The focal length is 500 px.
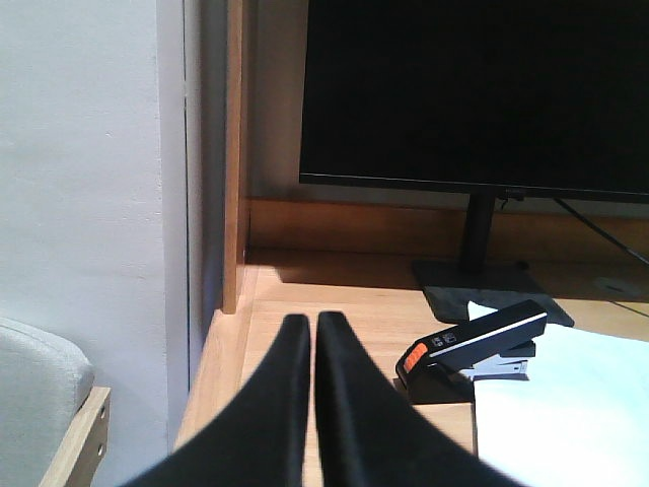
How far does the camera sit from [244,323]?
23.12 inches

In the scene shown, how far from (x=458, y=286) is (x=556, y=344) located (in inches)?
6.16

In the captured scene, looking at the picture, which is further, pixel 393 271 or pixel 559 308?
pixel 393 271

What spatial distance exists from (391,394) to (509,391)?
0.462 metres

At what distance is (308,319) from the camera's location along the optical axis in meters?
0.110

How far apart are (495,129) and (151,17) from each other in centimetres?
39.6

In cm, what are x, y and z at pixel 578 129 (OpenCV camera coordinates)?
(31.3, -10.9, 59.8)

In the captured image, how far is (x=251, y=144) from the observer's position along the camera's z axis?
715mm

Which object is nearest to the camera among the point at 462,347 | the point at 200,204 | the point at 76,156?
the point at 462,347

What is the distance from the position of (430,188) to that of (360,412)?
559mm

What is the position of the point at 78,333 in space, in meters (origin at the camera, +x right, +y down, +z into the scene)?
(-0.274, 0.131, 0.599)

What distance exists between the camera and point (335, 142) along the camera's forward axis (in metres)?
0.597

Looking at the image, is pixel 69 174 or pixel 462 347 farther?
pixel 69 174

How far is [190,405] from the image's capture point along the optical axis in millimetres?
451

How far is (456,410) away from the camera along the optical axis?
46.7 cm

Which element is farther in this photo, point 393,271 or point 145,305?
point 393,271

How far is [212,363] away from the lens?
0.509m

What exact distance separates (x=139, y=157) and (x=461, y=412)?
1.337ft

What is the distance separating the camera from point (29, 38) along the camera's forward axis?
19.52 inches

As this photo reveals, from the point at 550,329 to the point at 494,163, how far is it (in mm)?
207

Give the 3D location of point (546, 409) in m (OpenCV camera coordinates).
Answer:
(0.214, 0.172, 0.467)

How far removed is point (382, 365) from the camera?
20.97 inches

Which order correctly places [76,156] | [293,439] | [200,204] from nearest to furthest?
[293,439] → [76,156] → [200,204]
